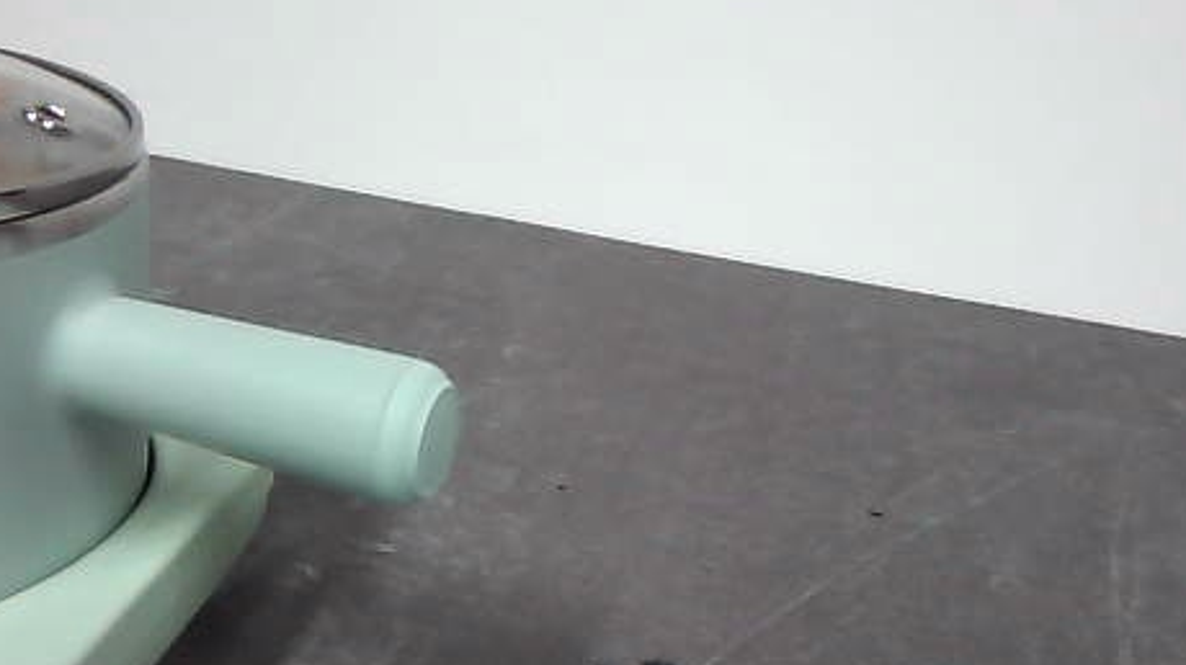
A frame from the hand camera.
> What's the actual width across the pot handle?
2.8 cm
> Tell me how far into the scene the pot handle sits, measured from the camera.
23.7 cm
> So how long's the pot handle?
8.7 cm
